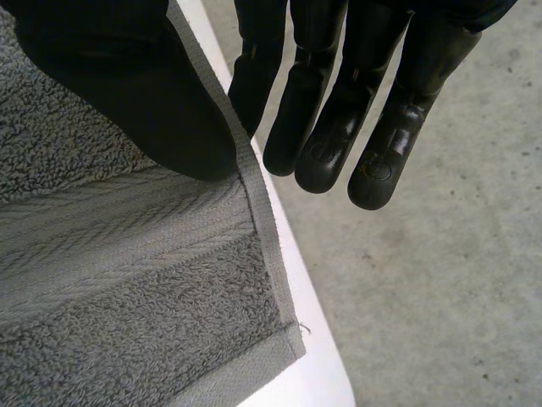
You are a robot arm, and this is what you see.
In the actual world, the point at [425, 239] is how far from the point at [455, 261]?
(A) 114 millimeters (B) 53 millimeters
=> (B) 53 millimeters
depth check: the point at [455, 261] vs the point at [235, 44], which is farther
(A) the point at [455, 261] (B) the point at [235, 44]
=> (B) the point at [235, 44]
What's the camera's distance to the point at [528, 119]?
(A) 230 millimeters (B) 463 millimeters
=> (B) 463 millimeters
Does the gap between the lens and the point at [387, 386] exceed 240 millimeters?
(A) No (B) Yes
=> (B) Yes
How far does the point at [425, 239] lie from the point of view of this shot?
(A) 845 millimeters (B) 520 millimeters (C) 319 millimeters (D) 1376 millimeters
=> (B) 520 millimeters
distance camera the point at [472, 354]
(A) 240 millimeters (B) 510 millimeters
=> (B) 510 millimeters
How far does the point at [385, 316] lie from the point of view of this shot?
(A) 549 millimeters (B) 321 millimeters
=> (A) 549 millimeters
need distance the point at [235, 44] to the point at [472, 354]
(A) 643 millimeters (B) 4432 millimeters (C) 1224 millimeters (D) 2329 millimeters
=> (A) 643 millimeters
